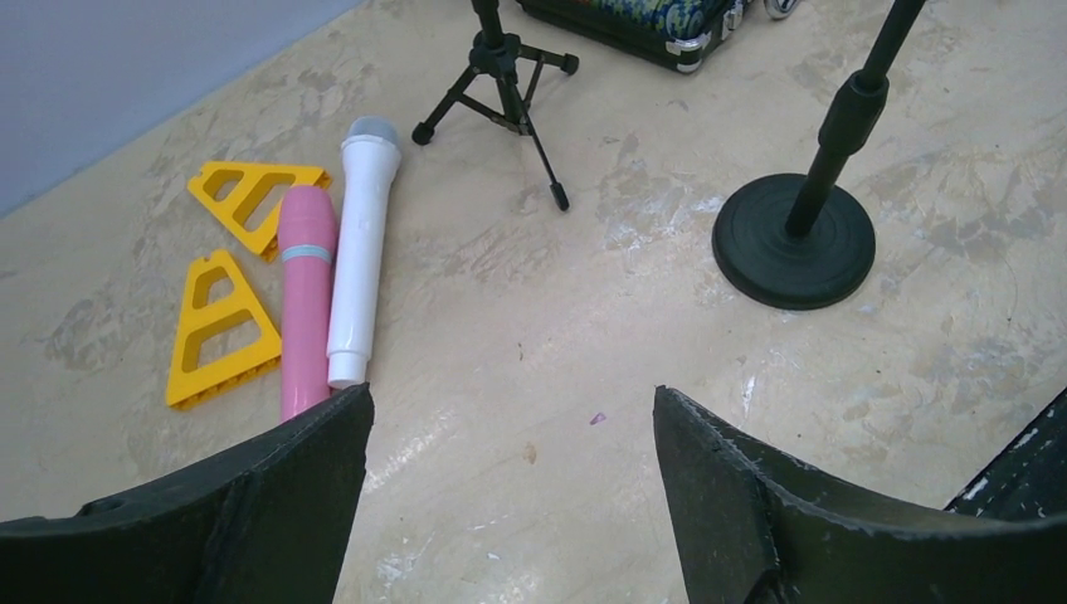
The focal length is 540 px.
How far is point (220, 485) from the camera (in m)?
0.079
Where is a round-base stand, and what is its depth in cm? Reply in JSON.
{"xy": [798, 273], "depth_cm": 37.0}
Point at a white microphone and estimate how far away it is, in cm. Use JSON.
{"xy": [368, 147], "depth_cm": 44.2}
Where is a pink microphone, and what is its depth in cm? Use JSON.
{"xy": [305, 219], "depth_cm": 42.3}
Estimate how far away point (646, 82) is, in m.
0.488
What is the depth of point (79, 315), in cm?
46.7
